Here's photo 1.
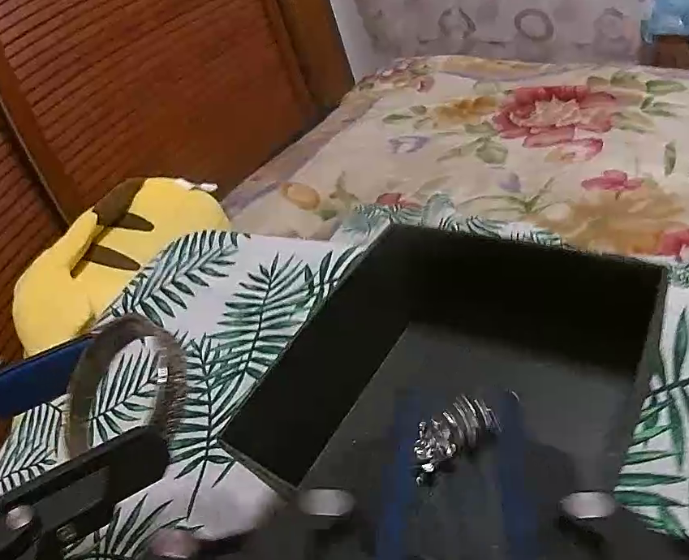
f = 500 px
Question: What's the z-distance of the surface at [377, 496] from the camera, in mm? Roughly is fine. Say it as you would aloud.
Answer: eighty-four millimetres

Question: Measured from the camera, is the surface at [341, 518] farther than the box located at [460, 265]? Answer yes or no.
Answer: no

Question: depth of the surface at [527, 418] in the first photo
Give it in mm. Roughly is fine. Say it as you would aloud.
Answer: one hundred ninety-four millimetres

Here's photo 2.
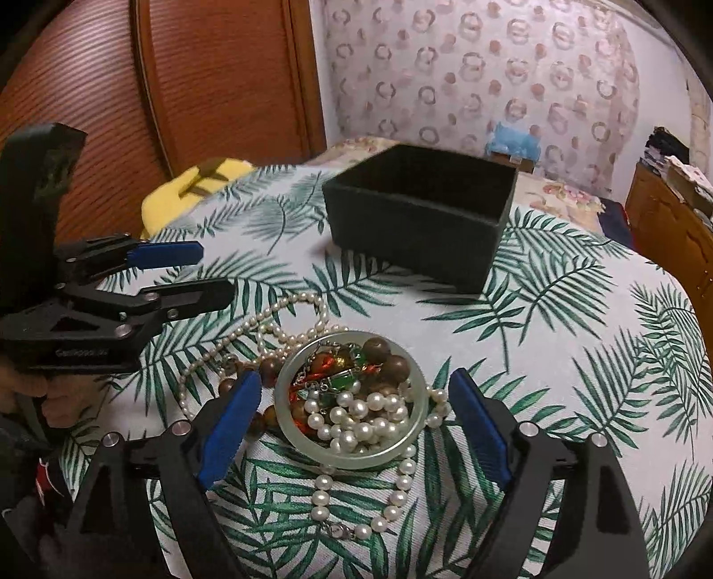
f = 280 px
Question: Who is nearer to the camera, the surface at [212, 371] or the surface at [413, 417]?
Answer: the surface at [413, 417]

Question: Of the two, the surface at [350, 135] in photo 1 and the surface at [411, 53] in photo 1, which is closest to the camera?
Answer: the surface at [350, 135] in photo 1

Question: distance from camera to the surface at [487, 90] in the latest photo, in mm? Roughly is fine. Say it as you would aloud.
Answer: one thousand two hundred seventy-seven millimetres

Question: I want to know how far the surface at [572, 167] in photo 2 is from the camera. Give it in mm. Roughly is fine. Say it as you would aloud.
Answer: one thousand two hundred seventy-eight millimetres

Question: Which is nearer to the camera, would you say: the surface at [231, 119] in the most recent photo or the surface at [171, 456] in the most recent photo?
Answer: the surface at [171, 456] in the most recent photo

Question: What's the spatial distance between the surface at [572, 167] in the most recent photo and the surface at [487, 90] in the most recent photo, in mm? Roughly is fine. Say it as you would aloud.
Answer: seven hundred eighty-three millimetres

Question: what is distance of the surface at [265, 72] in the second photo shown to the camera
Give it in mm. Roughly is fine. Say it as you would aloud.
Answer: eight hundred two millimetres

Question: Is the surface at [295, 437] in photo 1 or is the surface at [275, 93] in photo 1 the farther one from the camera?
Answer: the surface at [275, 93] in photo 1

